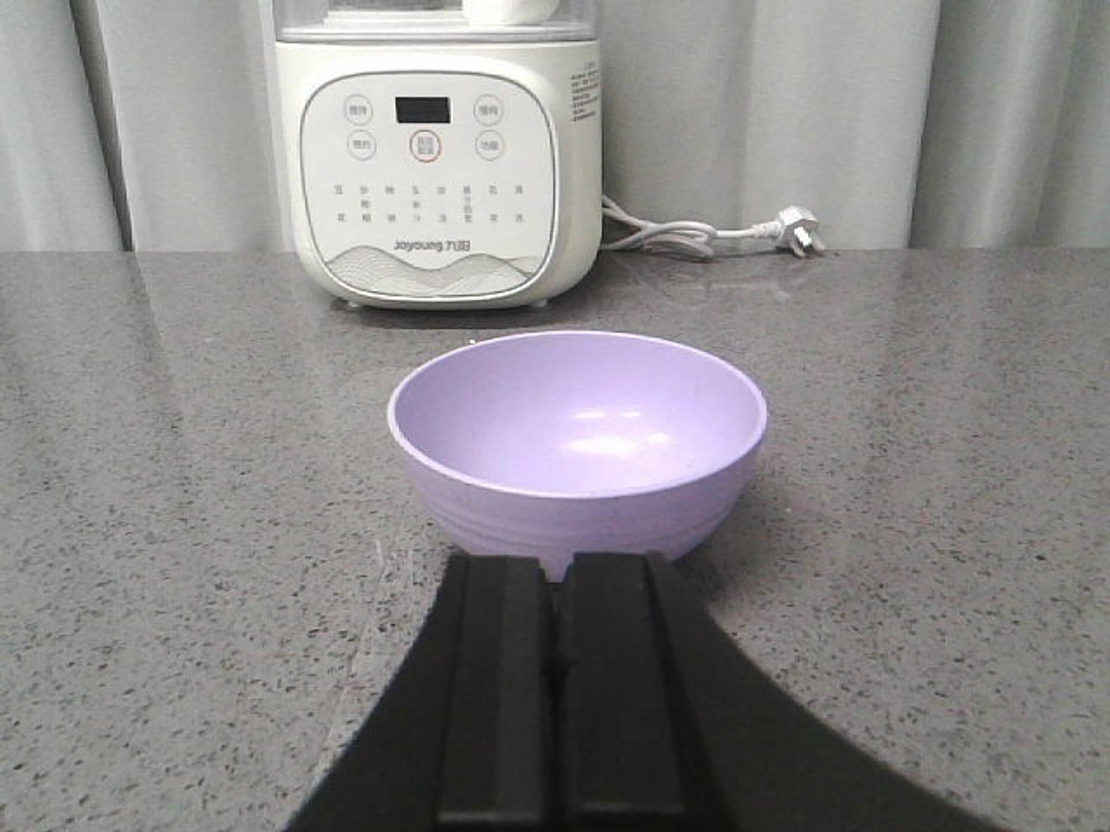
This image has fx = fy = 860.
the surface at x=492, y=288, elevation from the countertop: 1.2 inches
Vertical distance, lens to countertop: 7.3 inches
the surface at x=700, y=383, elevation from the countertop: 2.0 inches
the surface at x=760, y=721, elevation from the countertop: 5.0 inches
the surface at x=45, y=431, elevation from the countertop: 0.0 inches
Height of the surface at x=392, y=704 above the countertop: 4.9 inches
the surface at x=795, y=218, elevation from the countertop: 1.2 inches
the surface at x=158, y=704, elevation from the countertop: 0.0 inches
